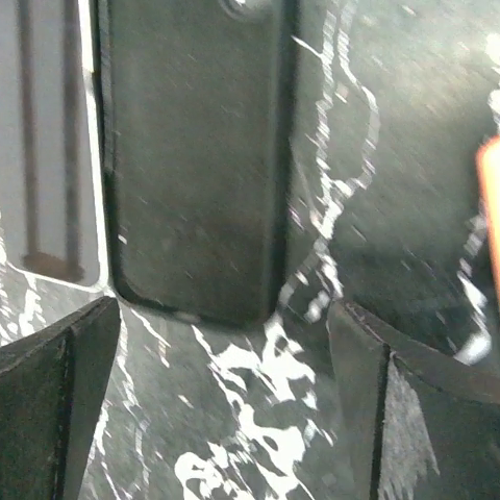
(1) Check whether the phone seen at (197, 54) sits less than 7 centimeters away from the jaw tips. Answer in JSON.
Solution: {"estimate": false}
